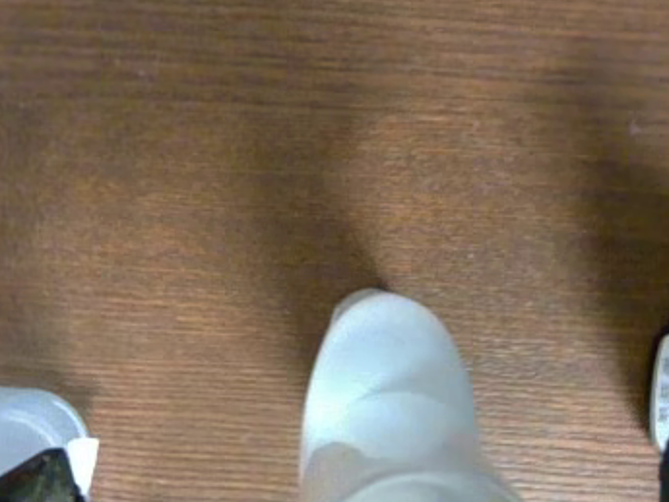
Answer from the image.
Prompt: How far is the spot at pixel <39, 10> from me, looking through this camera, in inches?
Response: Approximately 8.2 inches

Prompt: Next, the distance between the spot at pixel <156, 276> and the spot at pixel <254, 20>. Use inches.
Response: Approximately 3.5 inches

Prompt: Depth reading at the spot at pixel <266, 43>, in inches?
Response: Approximately 8.2 inches

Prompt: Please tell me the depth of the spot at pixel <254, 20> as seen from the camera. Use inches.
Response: Approximately 8.2 inches

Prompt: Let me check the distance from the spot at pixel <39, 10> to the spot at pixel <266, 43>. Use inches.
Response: Approximately 3.0 inches

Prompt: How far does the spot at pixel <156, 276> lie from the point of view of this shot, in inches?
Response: Approximately 8.1 inches

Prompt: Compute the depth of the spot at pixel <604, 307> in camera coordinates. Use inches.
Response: Approximately 8.0 inches

